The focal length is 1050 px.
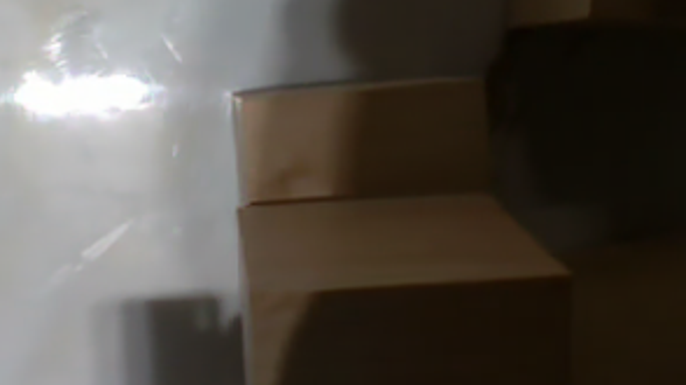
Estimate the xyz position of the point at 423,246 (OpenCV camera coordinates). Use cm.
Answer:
(1.3, 0.9, 17.7)

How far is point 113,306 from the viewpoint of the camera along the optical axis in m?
0.262

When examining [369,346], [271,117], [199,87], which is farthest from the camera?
[199,87]

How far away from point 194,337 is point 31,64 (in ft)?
0.262

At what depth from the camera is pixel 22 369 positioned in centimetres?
26.0

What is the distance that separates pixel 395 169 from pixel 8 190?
10.1 centimetres

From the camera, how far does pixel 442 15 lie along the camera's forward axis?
0.266m

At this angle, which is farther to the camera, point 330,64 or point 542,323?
point 330,64

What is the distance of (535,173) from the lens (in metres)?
0.274

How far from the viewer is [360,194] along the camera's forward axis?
0.714ft

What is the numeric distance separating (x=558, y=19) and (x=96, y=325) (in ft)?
0.431

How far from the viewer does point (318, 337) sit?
16.1cm

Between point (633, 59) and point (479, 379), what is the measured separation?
5.30 inches

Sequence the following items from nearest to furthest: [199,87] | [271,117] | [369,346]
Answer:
[369,346] < [271,117] < [199,87]

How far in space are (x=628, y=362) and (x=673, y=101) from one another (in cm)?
7.8

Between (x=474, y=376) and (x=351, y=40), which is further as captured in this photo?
(x=351, y=40)

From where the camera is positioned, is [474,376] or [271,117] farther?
[271,117]

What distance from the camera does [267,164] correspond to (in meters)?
0.215

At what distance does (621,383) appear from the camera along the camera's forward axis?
230 mm

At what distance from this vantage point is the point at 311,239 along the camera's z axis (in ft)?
0.598

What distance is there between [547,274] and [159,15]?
0.430 feet

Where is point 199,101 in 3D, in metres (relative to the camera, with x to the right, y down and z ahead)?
(-0.035, -0.023, 0.260)

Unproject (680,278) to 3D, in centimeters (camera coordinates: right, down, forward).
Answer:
(7.0, 1.8, 23.5)
